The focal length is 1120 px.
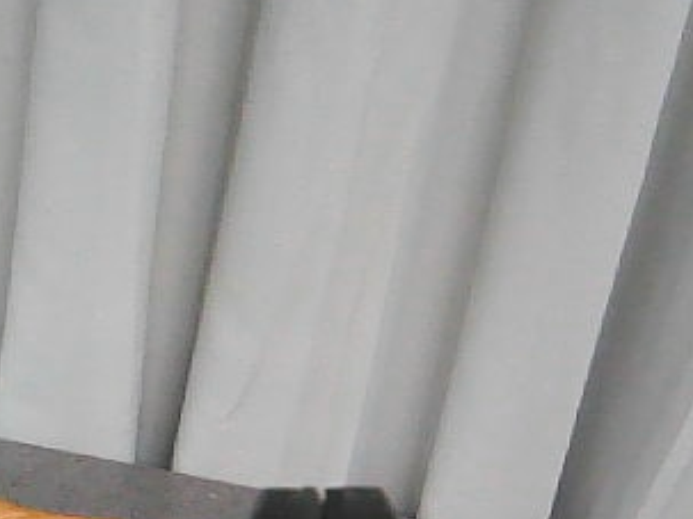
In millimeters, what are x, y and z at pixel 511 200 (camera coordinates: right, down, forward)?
(106, -38, 730)

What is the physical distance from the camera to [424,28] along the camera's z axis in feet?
2.297

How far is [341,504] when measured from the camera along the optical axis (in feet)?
0.349

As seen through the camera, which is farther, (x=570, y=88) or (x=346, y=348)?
(x=346, y=348)

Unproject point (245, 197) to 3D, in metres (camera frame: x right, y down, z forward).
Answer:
(-0.066, -0.041, 0.740)

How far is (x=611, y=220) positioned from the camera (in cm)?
71.9

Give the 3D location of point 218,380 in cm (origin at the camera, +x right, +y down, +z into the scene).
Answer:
(-9.0, 8.5, 78.6)

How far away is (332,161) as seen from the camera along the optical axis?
717mm

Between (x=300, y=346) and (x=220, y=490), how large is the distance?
12.6 centimetres

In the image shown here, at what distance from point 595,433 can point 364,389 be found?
0.573ft

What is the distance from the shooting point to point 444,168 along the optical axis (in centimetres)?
75.3

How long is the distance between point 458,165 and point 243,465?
0.866 feet

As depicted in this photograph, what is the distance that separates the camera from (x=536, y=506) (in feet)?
2.663

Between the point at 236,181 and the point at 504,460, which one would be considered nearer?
the point at 236,181

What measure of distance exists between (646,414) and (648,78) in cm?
24.5

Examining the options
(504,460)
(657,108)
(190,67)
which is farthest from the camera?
(504,460)

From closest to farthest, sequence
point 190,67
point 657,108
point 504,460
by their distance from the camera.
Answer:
point 657,108 → point 190,67 → point 504,460

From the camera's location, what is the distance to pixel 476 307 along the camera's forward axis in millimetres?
761

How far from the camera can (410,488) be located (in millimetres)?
843

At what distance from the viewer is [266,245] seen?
74.6 cm

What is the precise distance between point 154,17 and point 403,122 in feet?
0.550

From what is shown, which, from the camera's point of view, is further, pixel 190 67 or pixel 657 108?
pixel 190 67

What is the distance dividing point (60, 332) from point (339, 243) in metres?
0.208
